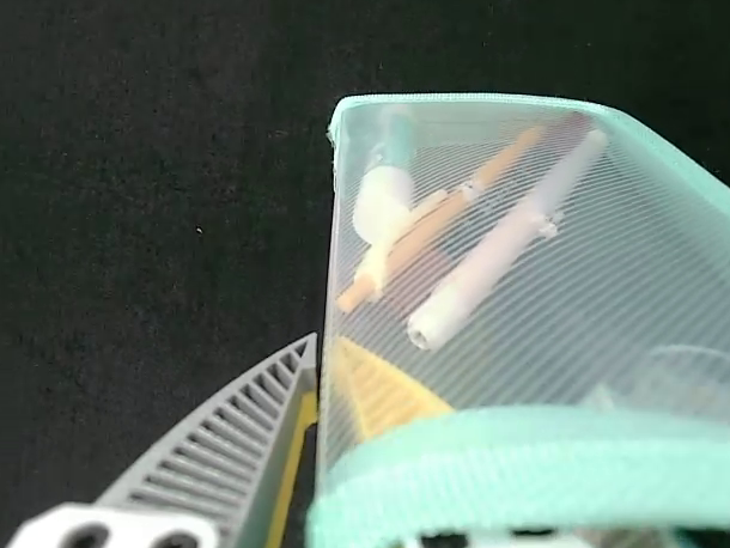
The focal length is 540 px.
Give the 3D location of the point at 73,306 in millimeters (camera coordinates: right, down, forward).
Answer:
(-136, 15, 253)

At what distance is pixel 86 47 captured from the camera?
0.831ft

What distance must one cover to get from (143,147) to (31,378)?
0.394 feet

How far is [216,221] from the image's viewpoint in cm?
24.7

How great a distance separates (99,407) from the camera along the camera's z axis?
251 millimetres

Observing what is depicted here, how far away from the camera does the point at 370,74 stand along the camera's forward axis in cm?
24.1

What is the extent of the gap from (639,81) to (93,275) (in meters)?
0.26

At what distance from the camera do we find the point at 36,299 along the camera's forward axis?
254 millimetres

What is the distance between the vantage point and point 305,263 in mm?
243

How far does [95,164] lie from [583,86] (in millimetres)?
222

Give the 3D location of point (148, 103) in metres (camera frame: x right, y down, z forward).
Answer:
(-0.100, -0.079, 0.250)

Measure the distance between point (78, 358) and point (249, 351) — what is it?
8.1 centimetres

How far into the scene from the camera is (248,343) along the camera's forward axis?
0.805 ft

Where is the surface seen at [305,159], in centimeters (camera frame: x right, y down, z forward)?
(-2.7, -5.2, 24.3)

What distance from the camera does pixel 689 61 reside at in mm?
227

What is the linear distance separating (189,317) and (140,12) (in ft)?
0.47

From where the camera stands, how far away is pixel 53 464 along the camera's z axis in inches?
9.96

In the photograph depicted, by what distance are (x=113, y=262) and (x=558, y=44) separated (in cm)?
22.1
